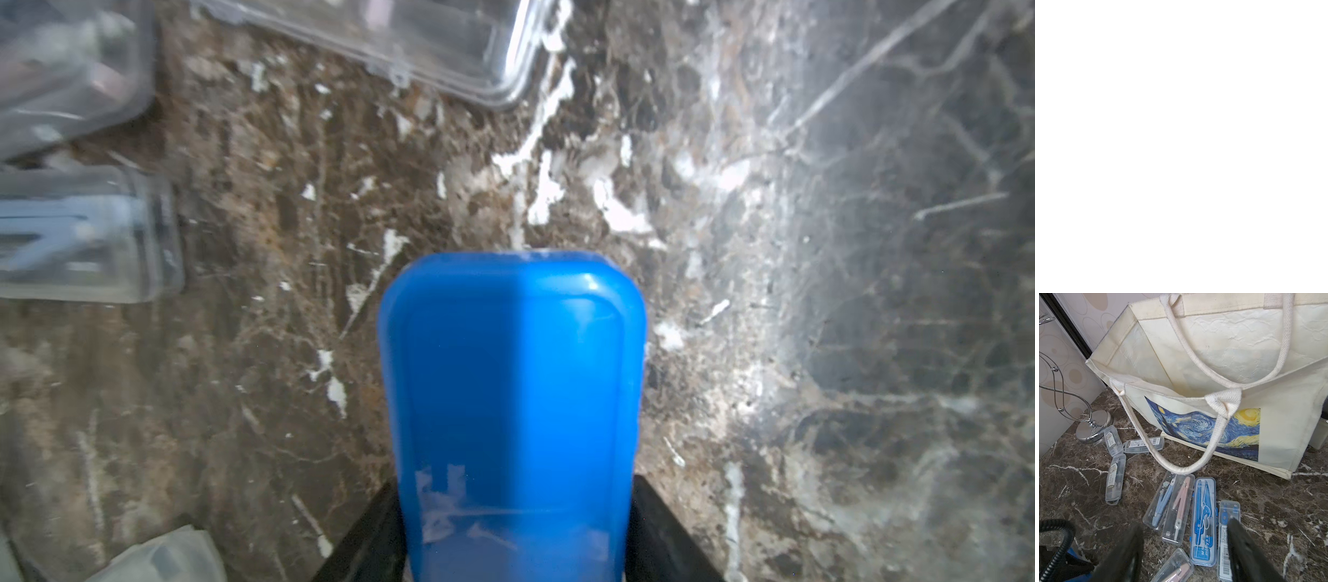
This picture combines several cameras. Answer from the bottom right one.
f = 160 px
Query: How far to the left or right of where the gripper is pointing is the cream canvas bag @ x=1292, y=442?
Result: 16.5 cm to the right.
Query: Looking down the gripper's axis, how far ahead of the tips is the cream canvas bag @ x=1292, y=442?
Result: 15.7 cm.
